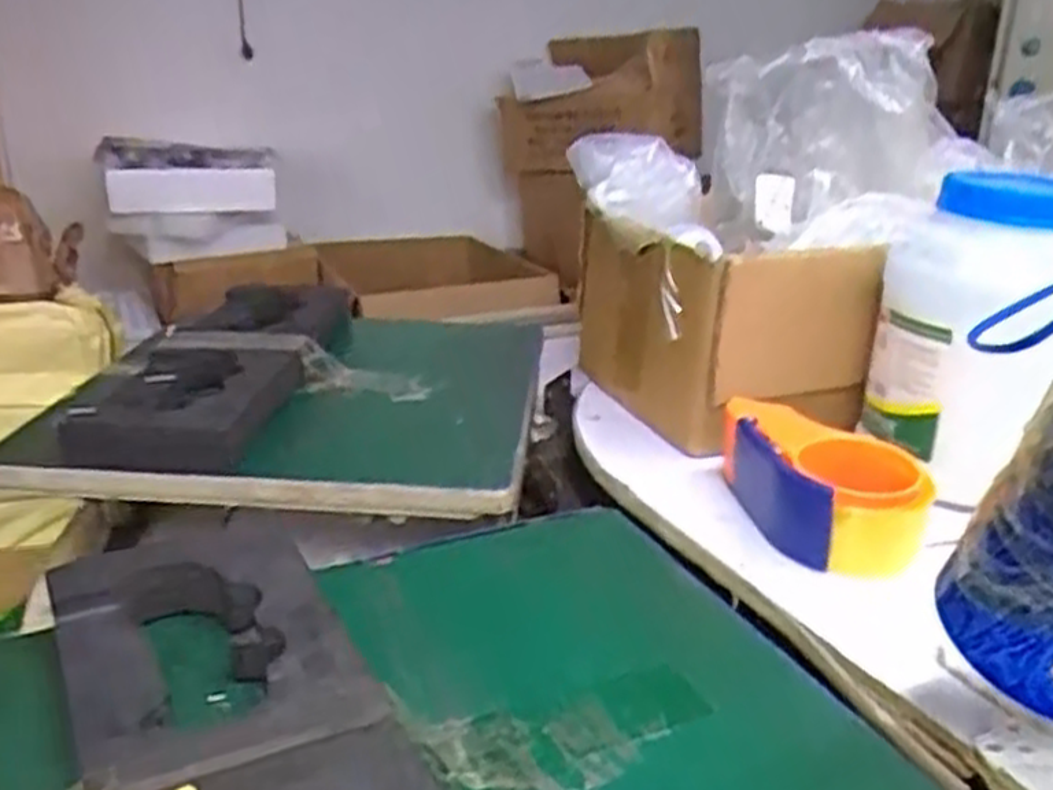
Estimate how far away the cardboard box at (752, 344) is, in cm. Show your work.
Opposite edges: (580, 329), (875, 329)
Physical size ≈ 23.6 cm
Apparent size = 875 - 580 = 295 px
Focal length ≈ 990 px
Distance = focal length * physical size / apparent size = 990 * 23.6 / 295 = 79.2 cm
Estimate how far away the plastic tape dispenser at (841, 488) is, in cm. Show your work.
Opposite edges: (722, 453), (926, 527)
Physical size ≈ 13.9 cm
Apparent size = sqrt((926 - 722)^2 + (527 - 453)^2) = 217 px
Distance = focal length * physical size / apparent size = 990 * 13.9 / 217 = 63.4 cm
